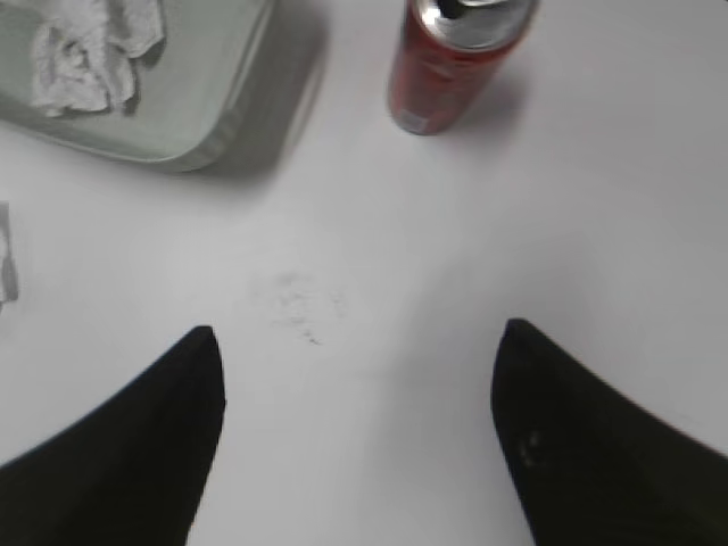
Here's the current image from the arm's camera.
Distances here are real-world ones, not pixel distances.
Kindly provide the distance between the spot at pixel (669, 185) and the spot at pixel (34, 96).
41.0 centimeters
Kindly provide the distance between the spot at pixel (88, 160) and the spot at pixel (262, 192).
11.4 centimeters
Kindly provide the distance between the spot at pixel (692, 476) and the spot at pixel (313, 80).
33.6 centimeters
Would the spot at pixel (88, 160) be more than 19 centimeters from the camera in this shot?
yes
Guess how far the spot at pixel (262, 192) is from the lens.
36.5 centimeters
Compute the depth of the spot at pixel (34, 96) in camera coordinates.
35.6 centimeters
